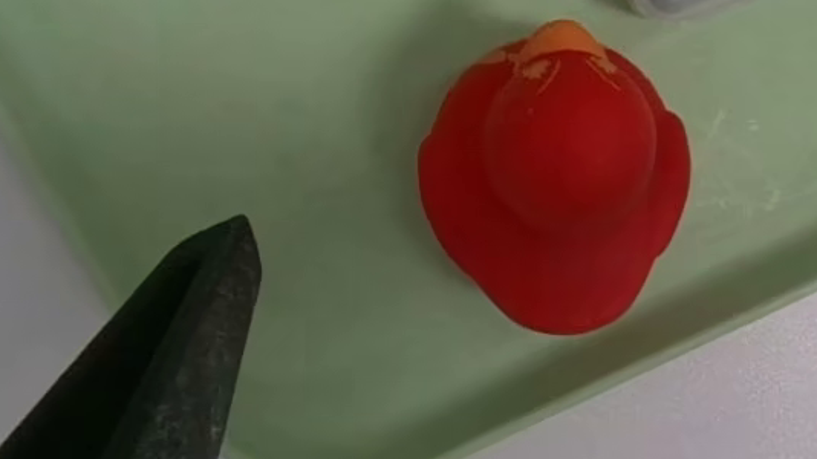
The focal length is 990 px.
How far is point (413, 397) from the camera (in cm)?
19.6
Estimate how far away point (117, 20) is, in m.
0.168
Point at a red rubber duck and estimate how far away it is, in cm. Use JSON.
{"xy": [557, 175], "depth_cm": 14.6}
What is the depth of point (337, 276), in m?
0.187
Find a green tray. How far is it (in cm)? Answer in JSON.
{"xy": [182, 5], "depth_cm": 16.9}
